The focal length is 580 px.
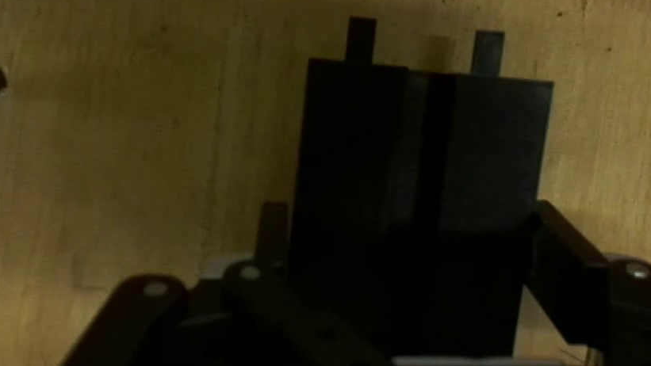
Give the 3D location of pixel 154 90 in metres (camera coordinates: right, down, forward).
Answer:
(-0.054, -0.029, 0.179)

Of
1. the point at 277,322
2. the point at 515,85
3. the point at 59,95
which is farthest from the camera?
the point at 59,95

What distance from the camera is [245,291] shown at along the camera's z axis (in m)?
0.114

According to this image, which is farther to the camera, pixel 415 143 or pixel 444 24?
pixel 444 24

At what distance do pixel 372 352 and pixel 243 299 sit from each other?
31mm

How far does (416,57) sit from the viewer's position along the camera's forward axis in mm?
187

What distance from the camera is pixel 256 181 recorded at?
0.187 meters

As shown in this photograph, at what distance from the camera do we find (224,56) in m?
0.180

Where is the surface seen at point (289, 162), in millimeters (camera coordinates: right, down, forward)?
(-12, -7, 187)

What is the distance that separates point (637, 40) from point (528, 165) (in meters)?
0.072

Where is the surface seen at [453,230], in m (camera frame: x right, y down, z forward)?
(0.034, 0.013, 0.159)

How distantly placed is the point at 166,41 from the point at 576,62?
13.2 cm

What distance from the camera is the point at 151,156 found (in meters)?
0.182

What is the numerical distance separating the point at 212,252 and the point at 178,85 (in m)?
0.055

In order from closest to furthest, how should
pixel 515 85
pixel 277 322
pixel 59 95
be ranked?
pixel 277 322, pixel 515 85, pixel 59 95

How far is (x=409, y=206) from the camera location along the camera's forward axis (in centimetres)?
16.3

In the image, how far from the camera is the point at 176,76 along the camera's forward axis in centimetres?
17.9

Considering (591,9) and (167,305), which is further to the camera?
(591,9)

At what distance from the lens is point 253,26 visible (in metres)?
0.180

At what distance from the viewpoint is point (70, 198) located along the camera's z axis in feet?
0.596

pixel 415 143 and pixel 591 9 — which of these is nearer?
pixel 415 143

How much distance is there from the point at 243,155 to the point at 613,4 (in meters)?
0.130

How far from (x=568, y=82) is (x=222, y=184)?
118mm
